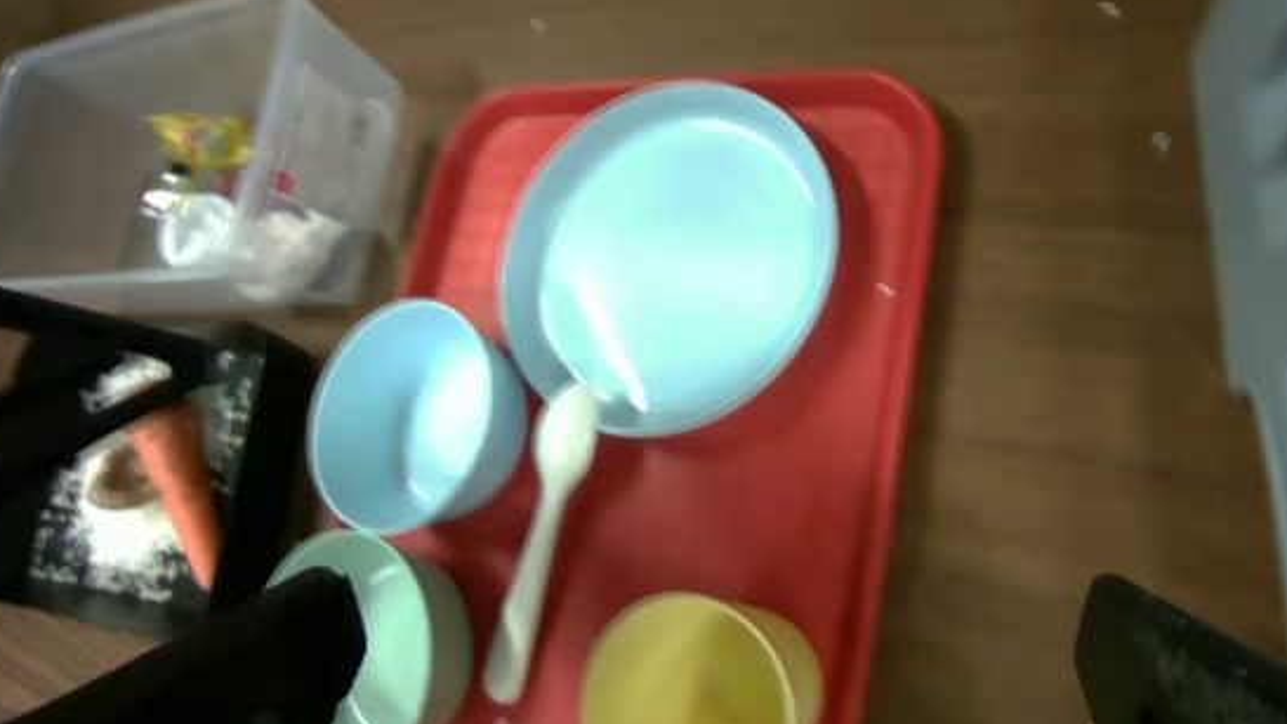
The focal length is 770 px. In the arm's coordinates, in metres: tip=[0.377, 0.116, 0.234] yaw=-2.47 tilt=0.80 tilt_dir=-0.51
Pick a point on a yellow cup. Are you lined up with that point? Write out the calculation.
Yellow cup: pixel (705, 682)
Going straight down, the gripper lands at: (927, 577)
Offset right in the picture ~ -0.089 m
Offset up in the picture ~ -0.043 m
Picture right, in the arm's axes = (cos(yaw), sin(yaw)) = (cos(-2.47), sin(-2.47)) = (-0.783, -0.622)
Picture up, in the arm's axes = (-sin(yaw), cos(yaw)) = (0.622, -0.783)
Move = offset right * picture right + offset up * picture up = -0.089 * (-0.783, -0.622) + (-0.043) * (0.622, -0.783) = (0.043, 0.089) m
New position = tip + move = (0.377, 0.116) + (0.043, 0.089) = (0.420, 0.205) m
Distance to move = sqrt(0.043**2 + 0.089**2) = 0.099 m
Lined up (within 0.02 m)? 0.099 >= 0.02, so no
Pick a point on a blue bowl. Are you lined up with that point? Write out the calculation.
Blue bowl: pixel (418, 411)
Going straight down, the gripper lands at: (927, 577)
Offset right in the picture ~ -0.276 m
Offset up in the picture ~ 0.085 m
Picture right, in the arm's axes = (cos(yaw), sin(yaw)) = (cos(-2.47), sin(-2.47)) = (-0.783, -0.622)
Picture up, in the arm's axes = (-sin(yaw), cos(yaw)) = (0.622, -0.783)
Move = offset right * picture right + offset up * picture up = -0.276 * (-0.783, -0.622) + 0.085 * (0.622, -0.783) = (0.269, 0.105) m
New position = tip + move = (0.377, 0.116) + (0.269, 0.105) = (0.646, 0.221) m
Distance to move = sqrt(0.269**2 + 0.105**2) = 0.289 m
Lined up (within 0.02 m)? 0.289 >= 0.02, so no
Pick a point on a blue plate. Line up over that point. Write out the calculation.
Blue plate: pixel (675, 237)
Going straight down, the gripper lands at: (927, 577)
Offset right in the picture ~ -0.116 m
Offset up in the picture ~ 0.168 m
Picture right, in the arm's axes = (cos(yaw), sin(yaw)) = (cos(-2.47), sin(-2.47)) = (-0.783, -0.622)
Picture up, in the arm's axes = (-sin(yaw), cos(yaw)) = (0.622, -0.783)
Move = offset right * picture right + offset up * picture up = -0.116 * (-0.783, -0.622) + 0.168 * (0.622, -0.783) = (0.195, -0.059) m
New position = tip + move = (0.377, 0.116) + (0.195, -0.059) = (0.572, 0.057) m
Distance to move = sqrt(0.195**2 + (-0.059)**2) = 0.204 m
Already lined up (within 0.02 m)? 0.204 >= 0.02, so no
